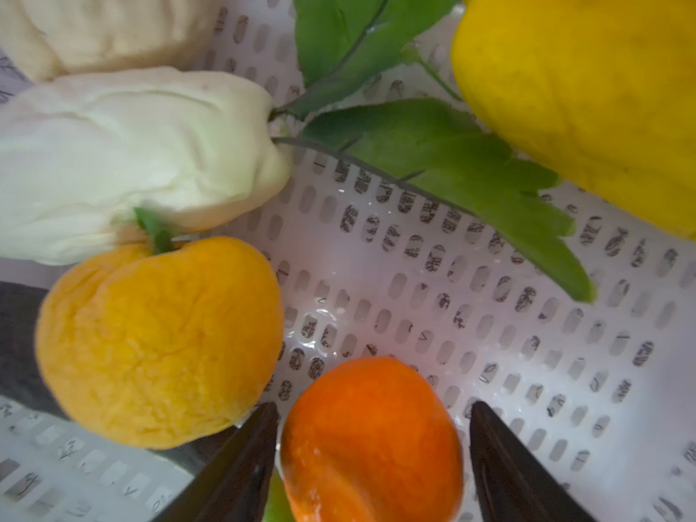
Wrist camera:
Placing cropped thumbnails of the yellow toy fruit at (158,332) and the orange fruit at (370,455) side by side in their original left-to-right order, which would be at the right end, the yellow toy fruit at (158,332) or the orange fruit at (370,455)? The orange fruit
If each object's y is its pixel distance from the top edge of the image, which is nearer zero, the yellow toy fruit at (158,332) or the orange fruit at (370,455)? The yellow toy fruit
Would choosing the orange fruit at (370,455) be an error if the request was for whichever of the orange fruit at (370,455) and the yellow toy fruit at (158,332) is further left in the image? Yes
